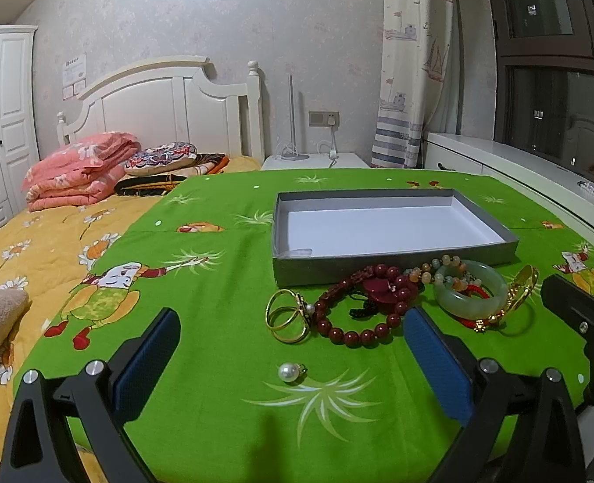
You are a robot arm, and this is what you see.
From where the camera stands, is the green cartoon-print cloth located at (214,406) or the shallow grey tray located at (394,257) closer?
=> That would be the green cartoon-print cloth.
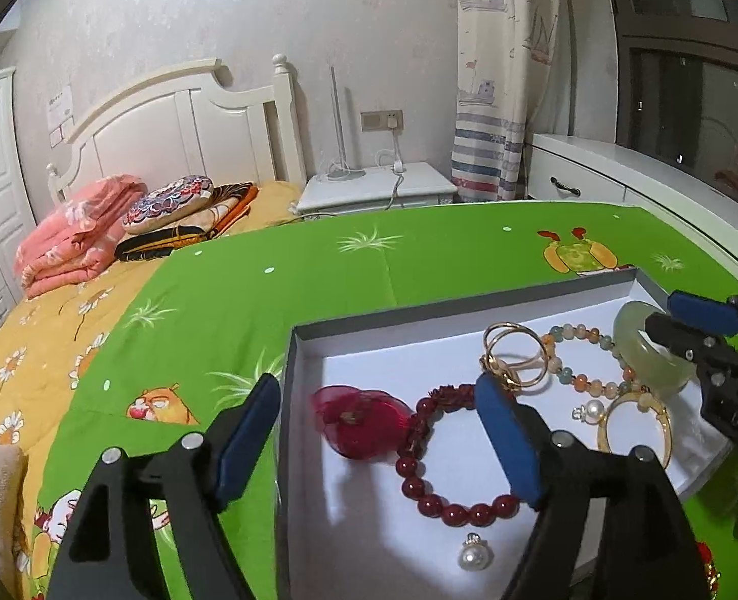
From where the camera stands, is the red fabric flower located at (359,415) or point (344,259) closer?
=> That would be the red fabric flower located at (359,415).
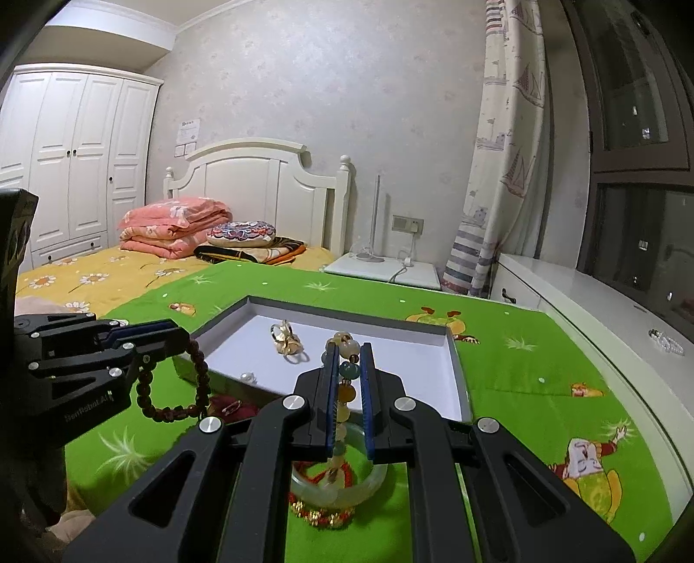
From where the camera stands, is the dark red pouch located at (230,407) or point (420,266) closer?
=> That would be the dark red pouch located at (230,407).
